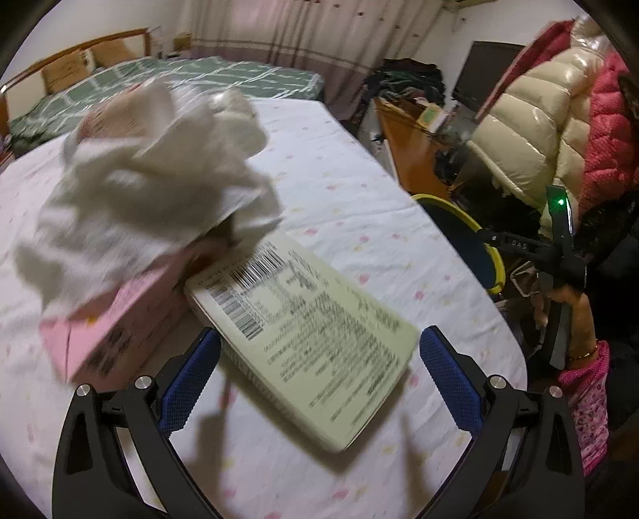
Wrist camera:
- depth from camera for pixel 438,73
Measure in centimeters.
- About 162 cm.
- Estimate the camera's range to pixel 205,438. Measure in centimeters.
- 9 cm from the camera.
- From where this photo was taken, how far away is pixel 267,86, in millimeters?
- Around 1038 mm.
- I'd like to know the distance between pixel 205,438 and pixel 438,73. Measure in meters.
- 2.75 m or so.
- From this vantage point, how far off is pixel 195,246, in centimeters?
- It's roughly 11 cm from the lens.
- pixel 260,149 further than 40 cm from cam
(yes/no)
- No.
